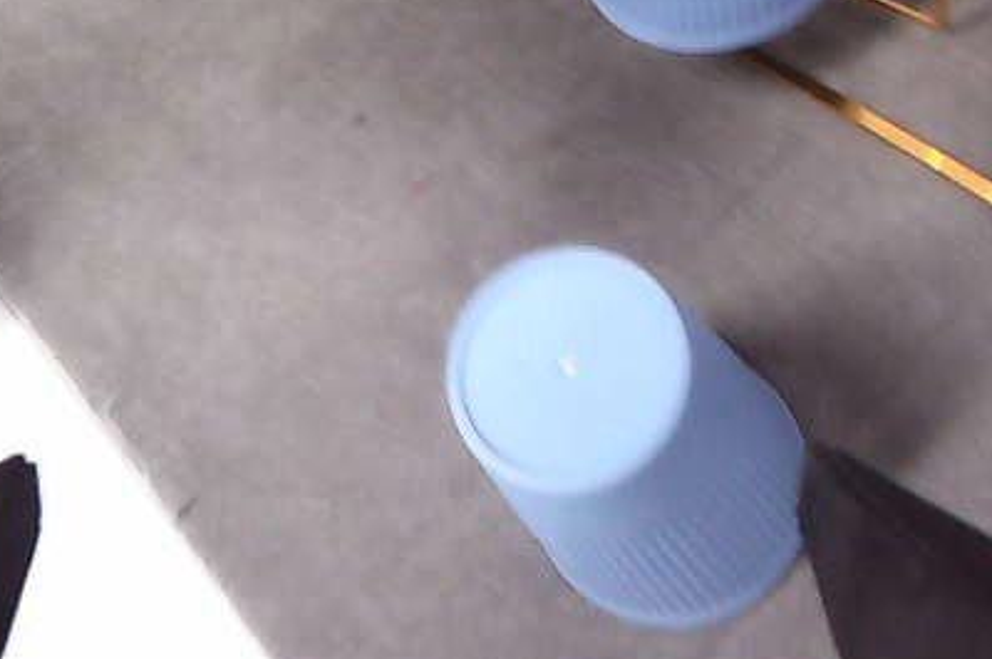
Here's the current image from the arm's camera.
Width-wise, the light blue ribbed cup near <638, 449> comes in at 0.063 m.
The camera is separated from the light blue ribbed cup near <638, 449> by 0.238 m.
